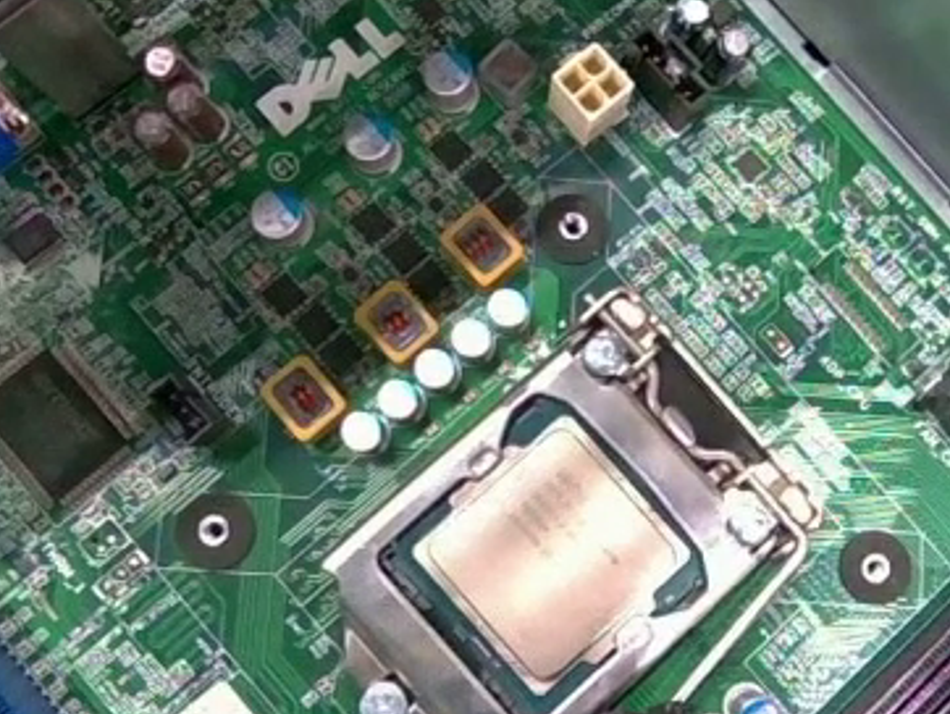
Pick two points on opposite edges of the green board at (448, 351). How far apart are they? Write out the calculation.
True span: about 15.8 cm
Edge pixels: (56, 699), (785, 53)
Span in pixels = sqrt((785 - 56)^2 + (699 - 53)^2) = 974 px
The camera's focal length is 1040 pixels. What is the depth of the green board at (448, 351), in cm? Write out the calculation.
Depth = focal length * true span / span in pixels = 1040 * 15.8 / 974 = 16.9 cm
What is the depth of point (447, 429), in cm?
16.7
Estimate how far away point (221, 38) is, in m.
0.17
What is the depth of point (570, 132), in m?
0.18
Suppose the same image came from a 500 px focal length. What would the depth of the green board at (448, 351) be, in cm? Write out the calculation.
Depth = focal length * true span / span in pixels = 500 * 15.8 / 974 = 8.1 cm
